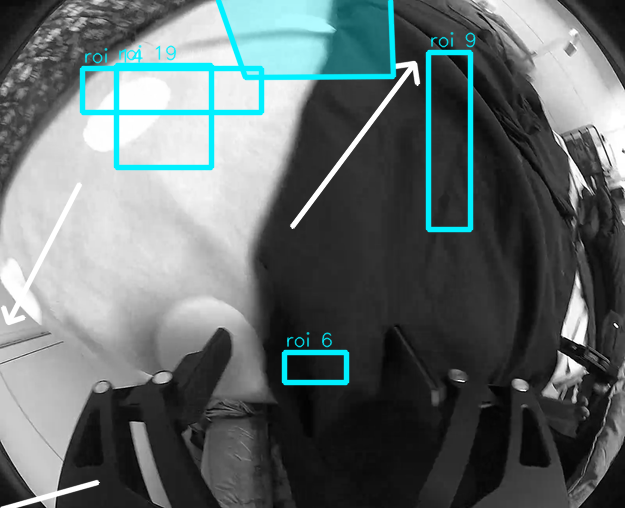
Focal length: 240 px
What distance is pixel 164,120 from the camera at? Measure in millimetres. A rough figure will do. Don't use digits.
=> one hundred forty-one millimetres
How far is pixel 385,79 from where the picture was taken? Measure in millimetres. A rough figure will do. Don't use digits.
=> one hundred eighty-five millimetres
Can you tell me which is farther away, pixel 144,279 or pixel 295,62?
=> pixel 295,62
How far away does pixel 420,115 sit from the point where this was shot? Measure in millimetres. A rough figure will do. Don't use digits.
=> one hundred eighty-eight millimetres
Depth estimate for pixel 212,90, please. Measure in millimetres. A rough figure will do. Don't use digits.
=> one hundred forty-nine millimetres
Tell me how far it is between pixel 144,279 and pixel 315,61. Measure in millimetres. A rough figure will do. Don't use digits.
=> two hundred forty-five millimetres
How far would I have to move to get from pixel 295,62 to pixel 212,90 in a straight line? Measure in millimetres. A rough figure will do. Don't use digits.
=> eighty-four millimetres
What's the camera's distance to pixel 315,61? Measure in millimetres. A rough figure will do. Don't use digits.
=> one hundred seventy-five millimetres
